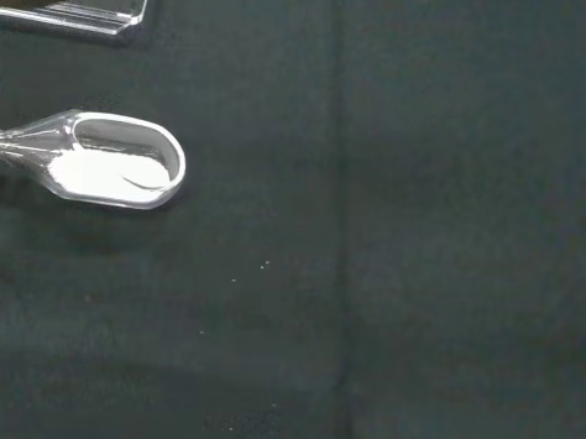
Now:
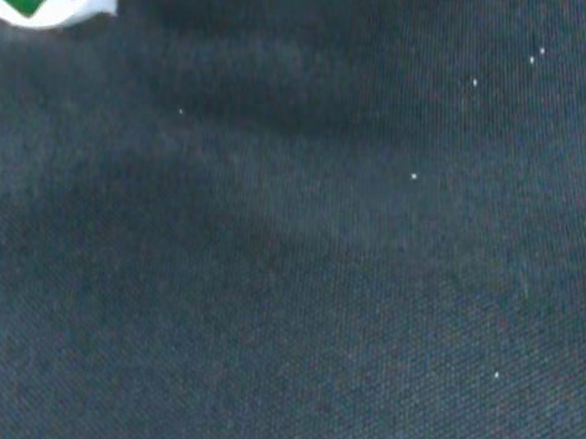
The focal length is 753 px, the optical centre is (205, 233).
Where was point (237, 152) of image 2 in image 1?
[115, 320]
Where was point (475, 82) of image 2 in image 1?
[233, 279]
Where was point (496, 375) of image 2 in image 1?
[230, 428]
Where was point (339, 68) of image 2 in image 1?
[167, 272]
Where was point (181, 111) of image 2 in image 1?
[86, 298]
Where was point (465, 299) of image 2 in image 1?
[220, 393]
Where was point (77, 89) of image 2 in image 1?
[32, 287]
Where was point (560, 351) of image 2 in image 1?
[260, 416]
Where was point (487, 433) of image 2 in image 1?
out of view
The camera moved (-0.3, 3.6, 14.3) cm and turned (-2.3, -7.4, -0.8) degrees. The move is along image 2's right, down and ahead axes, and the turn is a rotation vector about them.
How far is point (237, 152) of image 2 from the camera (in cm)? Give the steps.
In image 1: (115, 320)
Lens distortion: small
With the camera's turn undone = (115, 320) rotated by (2.3, 7.4, 0.8) degrees = (212, 288)
Shift in y = 288 − 152 = 136 px
Pixels from centre = 288 − 233 = 55 px
Depth = (focal length × move down − pixels from centre × move ahead) / shift = (753 × 3.6 − 55 × 14.3) / 136 = (2710.8 − 786.5) / 136 = 1924.3 / 136 = 14.1 cm
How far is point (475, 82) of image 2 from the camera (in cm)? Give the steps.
In image 1: (233, 279)
Lens distortion: small
With the camera's turn undone = (233, 279) rotated by (2.3, 7.4, 0.8) degrees = (331, 250)
Shift in y = 250 − 82 = 168 px
Pixels from centre = 250 − 233 = 17 px
Depth = (focal length × move down − pixels from centre × move ahead) / shift = (753 × 3.6 − 17 × 14.3) / 168 = (2710.8 − 243.1) / 168 = 2467.7 / 168 = 14.7 cm
